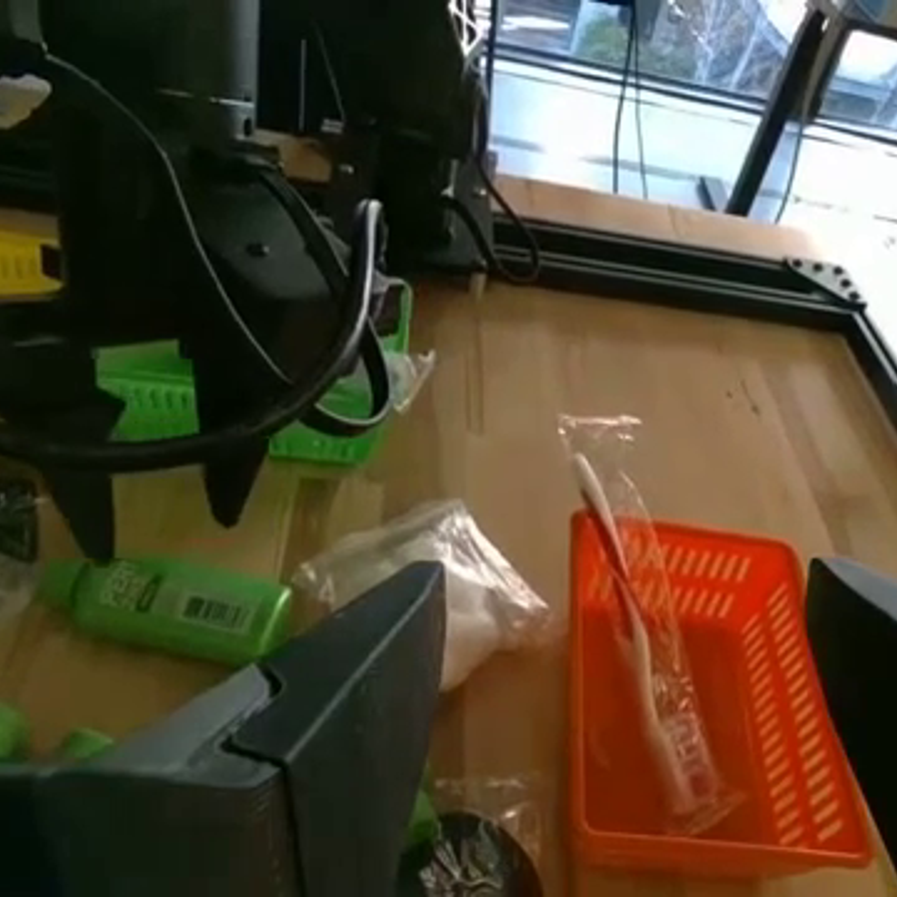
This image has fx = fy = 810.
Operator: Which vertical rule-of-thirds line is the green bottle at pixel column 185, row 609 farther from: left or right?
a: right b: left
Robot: a: right
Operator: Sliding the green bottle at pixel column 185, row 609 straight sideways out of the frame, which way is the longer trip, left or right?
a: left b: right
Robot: b: right
